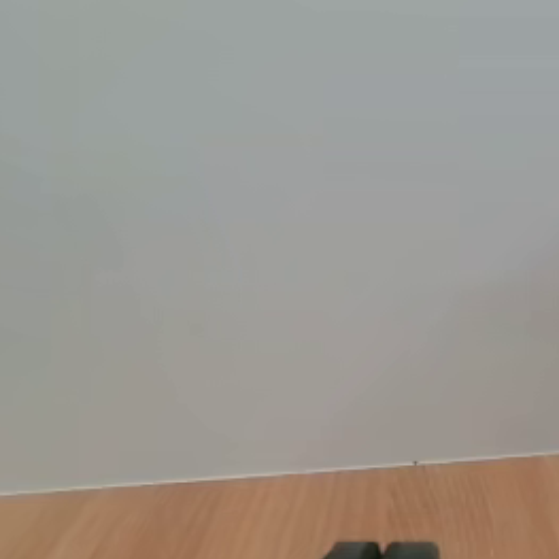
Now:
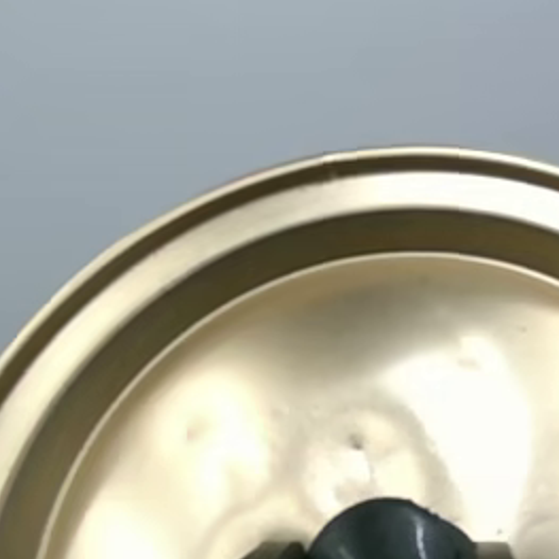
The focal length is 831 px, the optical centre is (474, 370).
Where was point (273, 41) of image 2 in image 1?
out of view
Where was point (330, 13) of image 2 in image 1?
out of view
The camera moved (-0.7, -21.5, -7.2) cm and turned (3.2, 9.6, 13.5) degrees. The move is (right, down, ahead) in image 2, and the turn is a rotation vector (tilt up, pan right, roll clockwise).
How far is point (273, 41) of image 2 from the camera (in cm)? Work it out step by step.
Same point in image 1: out of view, so can't triangulate
Depth by eye ≈ 38.1 cm
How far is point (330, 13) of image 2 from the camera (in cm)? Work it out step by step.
Same point in image 1: out of view, so can't triangulate
Depth by eye ≈ 38.6 cm
